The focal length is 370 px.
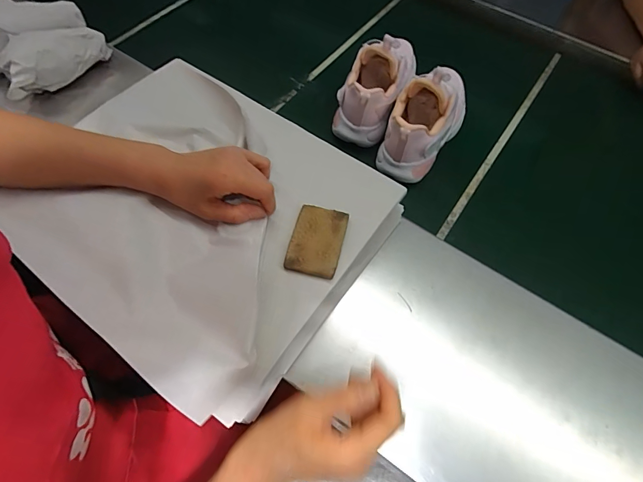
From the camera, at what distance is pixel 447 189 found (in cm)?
93.5

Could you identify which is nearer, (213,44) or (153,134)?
(153,134)

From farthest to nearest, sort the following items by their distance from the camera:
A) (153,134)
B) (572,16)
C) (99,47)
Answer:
1. (572,16)
2. (99,47)
3. (153,134)

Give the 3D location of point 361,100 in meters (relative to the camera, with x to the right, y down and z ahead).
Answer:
(0.052, -0.182, 0.482)

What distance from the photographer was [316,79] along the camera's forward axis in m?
0.613

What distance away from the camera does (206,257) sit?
353mm

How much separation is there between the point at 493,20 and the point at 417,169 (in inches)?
17.70

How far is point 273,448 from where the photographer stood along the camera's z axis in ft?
0.875

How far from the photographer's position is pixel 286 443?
26.4 centimetres

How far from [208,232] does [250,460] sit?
203 millimetres

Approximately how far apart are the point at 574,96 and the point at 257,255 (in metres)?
0.712

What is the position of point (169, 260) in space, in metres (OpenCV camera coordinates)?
(-0.144, 0.018, 0.351)

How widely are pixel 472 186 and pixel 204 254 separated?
37.1cm

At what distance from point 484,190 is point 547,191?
0.136m

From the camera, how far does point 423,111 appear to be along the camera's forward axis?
1.689 feet

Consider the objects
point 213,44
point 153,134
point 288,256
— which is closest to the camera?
point 288,256

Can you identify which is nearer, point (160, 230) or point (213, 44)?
point (160, 230)

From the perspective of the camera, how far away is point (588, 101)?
2.301ft

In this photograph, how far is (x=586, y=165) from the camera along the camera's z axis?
773mm

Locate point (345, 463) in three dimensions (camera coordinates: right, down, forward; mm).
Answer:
(16, 148, 249)

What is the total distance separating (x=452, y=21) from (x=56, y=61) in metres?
0.719

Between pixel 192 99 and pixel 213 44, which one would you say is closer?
pixel 192 99

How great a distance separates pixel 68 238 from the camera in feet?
1.138
